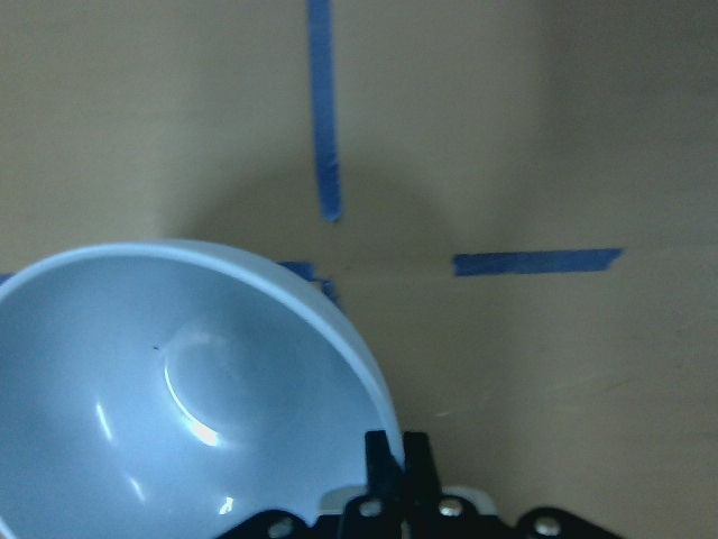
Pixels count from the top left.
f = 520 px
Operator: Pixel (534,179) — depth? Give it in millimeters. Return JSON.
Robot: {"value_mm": 233}
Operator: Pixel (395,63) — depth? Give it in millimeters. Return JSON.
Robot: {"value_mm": 226}
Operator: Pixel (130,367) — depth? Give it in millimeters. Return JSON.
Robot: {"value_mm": 194}
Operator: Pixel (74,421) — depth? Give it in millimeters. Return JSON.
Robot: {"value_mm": 184}
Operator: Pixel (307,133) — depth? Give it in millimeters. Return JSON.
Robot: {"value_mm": 234}
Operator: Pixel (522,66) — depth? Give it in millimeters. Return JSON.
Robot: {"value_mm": 223}
